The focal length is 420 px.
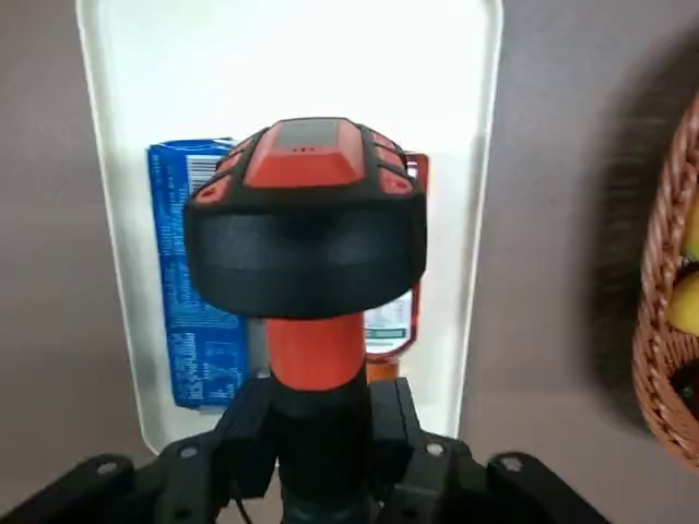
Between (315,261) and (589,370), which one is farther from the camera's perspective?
(589,370)

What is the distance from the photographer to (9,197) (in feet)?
0.996

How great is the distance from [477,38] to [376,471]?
0.886ft

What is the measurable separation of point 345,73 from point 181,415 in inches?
11.87

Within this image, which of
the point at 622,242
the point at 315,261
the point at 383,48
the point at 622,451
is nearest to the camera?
the point at 315,261

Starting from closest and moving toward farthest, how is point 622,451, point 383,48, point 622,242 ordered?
point 383,48 < point 622,242 < point 622,451

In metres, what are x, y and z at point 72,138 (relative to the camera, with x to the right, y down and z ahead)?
(-0.195, -0.090, 0.292)

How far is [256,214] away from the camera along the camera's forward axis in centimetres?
8.0

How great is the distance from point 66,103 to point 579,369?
17.09 inches

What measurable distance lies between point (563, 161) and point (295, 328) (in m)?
0.270

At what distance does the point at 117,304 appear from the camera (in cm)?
32.8

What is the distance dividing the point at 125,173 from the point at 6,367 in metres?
0.199

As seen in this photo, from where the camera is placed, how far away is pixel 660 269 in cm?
25.8

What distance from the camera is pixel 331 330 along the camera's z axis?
0.332ft

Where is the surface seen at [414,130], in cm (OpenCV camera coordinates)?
(4.2, -9.4, 29.1)

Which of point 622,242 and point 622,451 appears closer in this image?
point 622,242

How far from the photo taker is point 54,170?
29.8 centimetres

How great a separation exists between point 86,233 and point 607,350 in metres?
0.417

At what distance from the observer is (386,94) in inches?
11.16

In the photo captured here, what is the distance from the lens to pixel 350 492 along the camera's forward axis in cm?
12.0

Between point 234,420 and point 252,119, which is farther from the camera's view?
point 252,119

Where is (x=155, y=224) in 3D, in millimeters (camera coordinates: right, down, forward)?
(-118, -25, 253)

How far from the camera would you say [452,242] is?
31.4 centimetres
